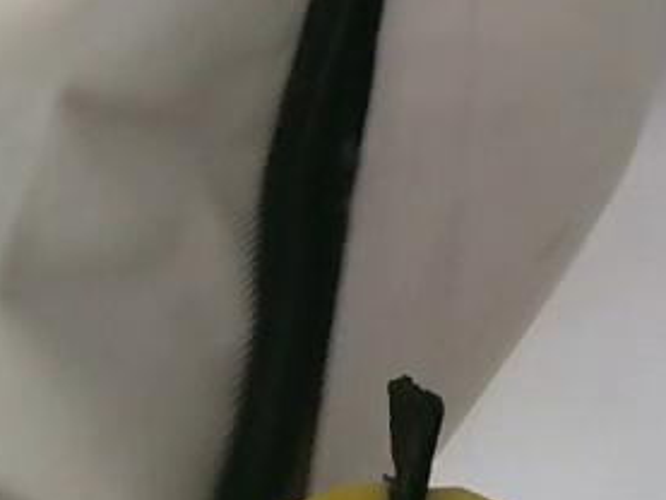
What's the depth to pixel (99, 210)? 17.4 centimetres
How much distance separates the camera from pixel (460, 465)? 20.3 centimetres
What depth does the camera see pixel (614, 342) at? 19.6 centimetres
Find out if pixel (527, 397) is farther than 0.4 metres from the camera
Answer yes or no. No
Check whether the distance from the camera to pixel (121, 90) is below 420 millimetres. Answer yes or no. Yes
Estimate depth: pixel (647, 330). 19.4 centimetres
